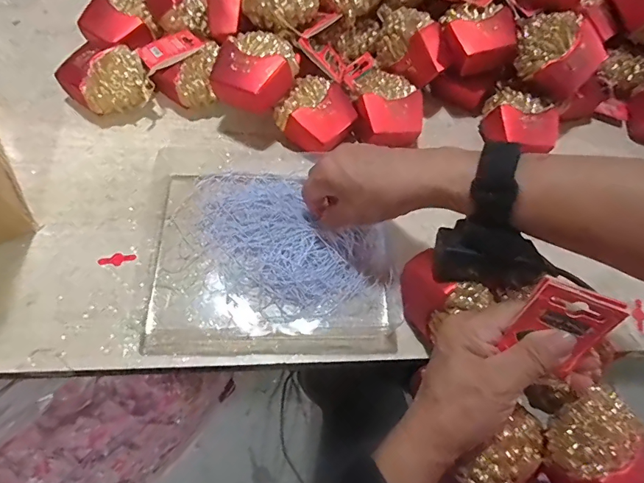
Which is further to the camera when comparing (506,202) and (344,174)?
(344,174)

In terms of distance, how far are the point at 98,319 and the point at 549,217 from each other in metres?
0.35

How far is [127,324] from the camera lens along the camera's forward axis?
0.35 metres

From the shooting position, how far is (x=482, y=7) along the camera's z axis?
17.57 inches

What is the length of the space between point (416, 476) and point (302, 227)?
21.5 centimetres

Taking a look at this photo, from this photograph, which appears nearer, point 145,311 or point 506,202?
point 506,202

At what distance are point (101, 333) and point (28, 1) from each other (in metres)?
0.45

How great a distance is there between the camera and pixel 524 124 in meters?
0.45

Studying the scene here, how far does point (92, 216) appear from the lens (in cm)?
39.4

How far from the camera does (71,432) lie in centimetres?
65.6

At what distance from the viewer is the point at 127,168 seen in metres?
0.42

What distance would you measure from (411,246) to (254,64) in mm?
229

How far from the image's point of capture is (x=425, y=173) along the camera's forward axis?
11.73 inches

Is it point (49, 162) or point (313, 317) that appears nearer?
point (313, 317)

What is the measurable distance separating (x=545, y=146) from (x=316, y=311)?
0.30 meters

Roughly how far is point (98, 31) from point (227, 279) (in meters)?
0.31

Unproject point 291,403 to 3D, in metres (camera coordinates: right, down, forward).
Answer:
(-0.073, 0.380, 0.998)

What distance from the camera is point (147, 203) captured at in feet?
1.32

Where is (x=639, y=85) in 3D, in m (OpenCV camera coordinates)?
(0.394, -0.193, 0.527)

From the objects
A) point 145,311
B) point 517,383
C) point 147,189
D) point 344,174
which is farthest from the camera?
point 147,189

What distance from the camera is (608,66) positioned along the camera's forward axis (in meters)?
0.52

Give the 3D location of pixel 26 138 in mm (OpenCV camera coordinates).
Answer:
(-298, -105, 429)

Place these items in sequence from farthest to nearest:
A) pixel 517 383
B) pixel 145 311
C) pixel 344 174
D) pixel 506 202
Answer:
pixel 145 311 → pixel 344 174 → pixel 506 202 → pixel 517 383
